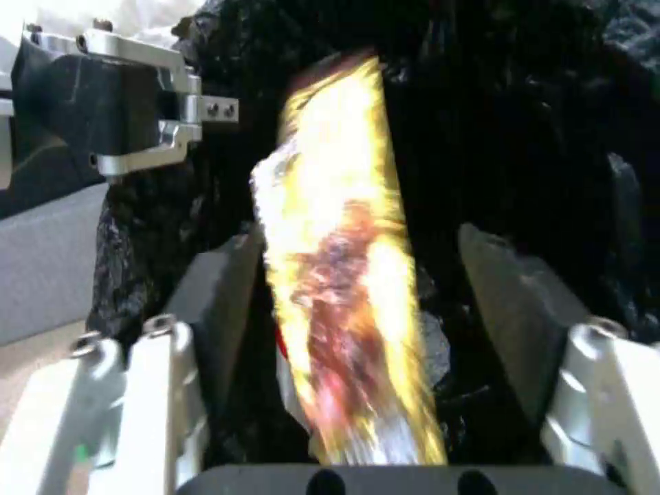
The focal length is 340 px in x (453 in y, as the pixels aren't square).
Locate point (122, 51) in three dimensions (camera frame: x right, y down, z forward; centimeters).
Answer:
(-8.6, -6.1, 13.9)

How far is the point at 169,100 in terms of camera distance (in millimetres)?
166

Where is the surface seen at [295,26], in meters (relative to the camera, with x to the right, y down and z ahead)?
(-0.021, -0.103, 0.210)

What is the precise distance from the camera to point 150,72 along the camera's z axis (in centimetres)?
14.8

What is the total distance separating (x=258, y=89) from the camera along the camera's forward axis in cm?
21.5

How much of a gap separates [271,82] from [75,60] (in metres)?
0.107

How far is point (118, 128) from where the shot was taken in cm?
14.1

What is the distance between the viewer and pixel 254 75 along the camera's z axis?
209 millimetres

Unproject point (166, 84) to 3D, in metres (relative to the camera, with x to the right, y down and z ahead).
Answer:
(-0.077, -0.058, 0.158)

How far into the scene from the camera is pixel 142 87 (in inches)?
5.72

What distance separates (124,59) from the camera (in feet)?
0.460

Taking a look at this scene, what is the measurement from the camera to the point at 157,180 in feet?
0.647

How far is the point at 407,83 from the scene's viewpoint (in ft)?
0.793
